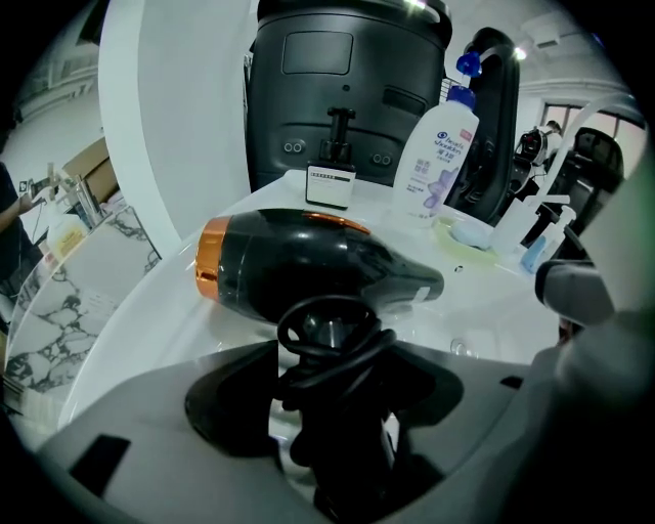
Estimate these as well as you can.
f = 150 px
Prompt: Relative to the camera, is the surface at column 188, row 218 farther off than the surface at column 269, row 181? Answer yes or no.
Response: no

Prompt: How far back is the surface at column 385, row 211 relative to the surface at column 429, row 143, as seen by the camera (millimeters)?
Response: 103

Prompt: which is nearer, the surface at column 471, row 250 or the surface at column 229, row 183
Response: surface at column 471, row 250

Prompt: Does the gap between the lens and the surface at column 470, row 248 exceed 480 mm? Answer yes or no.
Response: no

